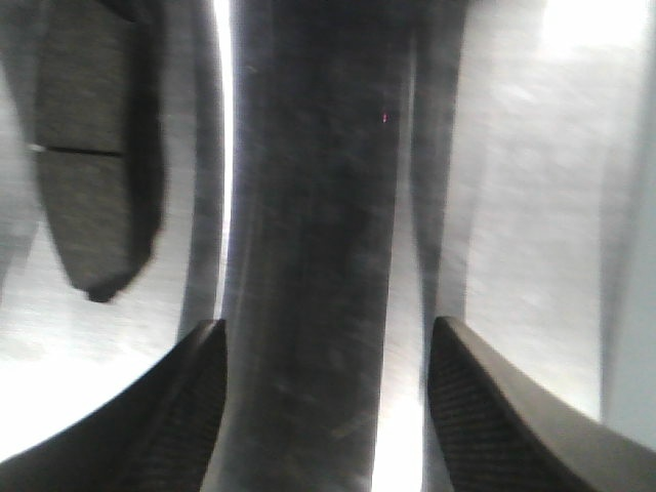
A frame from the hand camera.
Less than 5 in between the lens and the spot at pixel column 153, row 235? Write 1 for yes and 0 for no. 0
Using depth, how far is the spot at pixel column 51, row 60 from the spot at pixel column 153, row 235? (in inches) about 2.9 in
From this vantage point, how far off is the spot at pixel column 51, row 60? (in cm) about 18.9 cm
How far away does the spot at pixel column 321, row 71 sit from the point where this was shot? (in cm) about 19.3 cm
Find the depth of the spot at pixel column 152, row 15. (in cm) about 17.4 cm
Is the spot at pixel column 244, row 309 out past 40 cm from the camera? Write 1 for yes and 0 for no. 0
